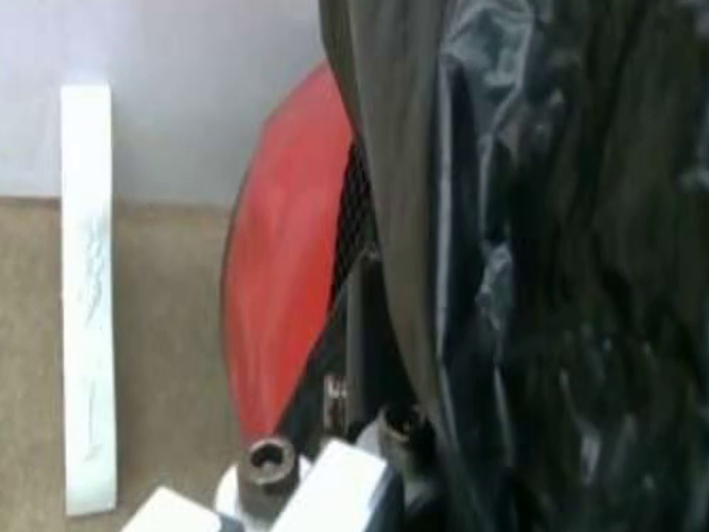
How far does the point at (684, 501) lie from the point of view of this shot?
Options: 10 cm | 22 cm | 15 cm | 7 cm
7 cm

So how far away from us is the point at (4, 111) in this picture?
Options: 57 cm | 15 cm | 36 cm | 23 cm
36 cm

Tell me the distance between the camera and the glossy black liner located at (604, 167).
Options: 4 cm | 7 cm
7 cm

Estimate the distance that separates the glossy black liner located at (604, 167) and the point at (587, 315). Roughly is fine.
1 cm

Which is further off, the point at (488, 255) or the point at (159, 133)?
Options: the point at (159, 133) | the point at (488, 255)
the point at (159, 133)

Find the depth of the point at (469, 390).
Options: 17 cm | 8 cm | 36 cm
8 cm

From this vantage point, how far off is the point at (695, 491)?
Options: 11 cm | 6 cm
6 cm

